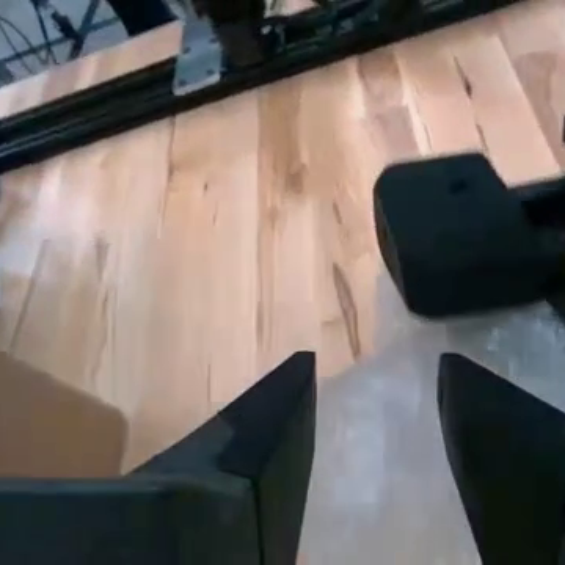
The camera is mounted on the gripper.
Question: What's the along-axis gap between the gripper tips and the wrap seen at (371, 455)?
Answer: 13.2 centimeters

Question: What vertical offset, in the gripper frame, lies between the wrap seen at (371, 455) and the gripper's approach axis?
Answer: Down 12.4 centimeters

